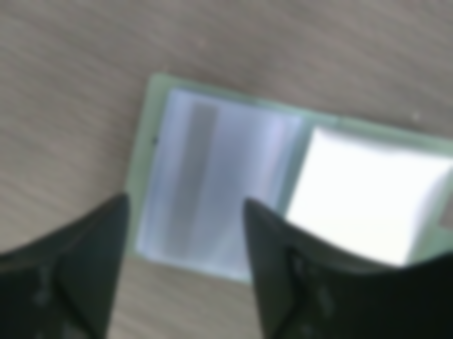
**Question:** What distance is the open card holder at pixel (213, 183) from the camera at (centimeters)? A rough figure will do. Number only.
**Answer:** 16

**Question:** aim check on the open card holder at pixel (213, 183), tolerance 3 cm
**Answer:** Yep

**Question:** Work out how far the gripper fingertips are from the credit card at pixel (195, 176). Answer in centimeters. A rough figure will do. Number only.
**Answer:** 2

